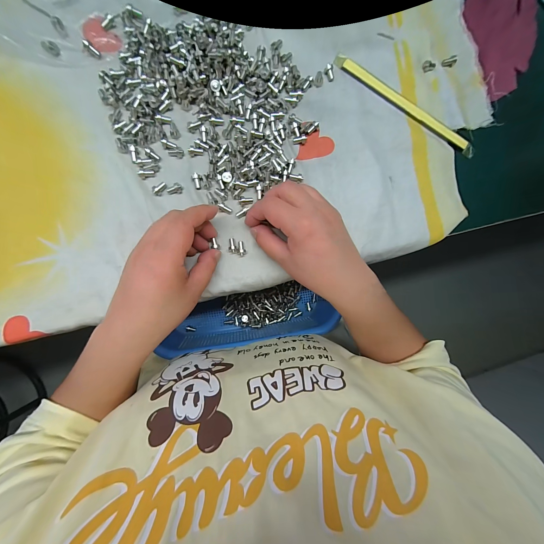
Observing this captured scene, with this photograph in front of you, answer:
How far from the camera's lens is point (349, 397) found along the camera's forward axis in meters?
0.212

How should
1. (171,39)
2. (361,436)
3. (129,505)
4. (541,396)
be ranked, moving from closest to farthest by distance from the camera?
(129,505) < (361,436) < (171,39) < (541,396)

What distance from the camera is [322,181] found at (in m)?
0.273

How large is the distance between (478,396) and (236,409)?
166.1cm

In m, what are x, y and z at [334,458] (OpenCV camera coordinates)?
(0.045, 0.137, 0.176)

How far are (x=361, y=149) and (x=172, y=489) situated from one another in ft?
1.155

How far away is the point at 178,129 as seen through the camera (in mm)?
255

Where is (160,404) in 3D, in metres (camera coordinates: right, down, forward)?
(-0.095, 0.113, 0.204)

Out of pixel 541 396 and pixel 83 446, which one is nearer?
pixel 83 446

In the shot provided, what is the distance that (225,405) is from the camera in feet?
0.667

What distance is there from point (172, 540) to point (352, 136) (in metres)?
0.373

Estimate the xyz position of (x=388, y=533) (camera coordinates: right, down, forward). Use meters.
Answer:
(0.070, 0.157, 0.144)

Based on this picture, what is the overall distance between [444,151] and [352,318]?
0.758 feet

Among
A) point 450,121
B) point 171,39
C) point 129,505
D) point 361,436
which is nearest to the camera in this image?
point 129,505

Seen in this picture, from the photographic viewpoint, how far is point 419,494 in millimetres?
158

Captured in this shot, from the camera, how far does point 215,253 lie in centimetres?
24.3

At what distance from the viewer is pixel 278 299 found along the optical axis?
402mm

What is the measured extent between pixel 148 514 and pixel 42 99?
0.366m

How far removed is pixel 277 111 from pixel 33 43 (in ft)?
0.799

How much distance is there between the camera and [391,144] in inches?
11.04

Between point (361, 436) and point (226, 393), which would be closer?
point (361, 436)

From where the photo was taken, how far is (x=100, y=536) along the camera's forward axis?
0.458 feet

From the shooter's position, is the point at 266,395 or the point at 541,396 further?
the point at 541,396
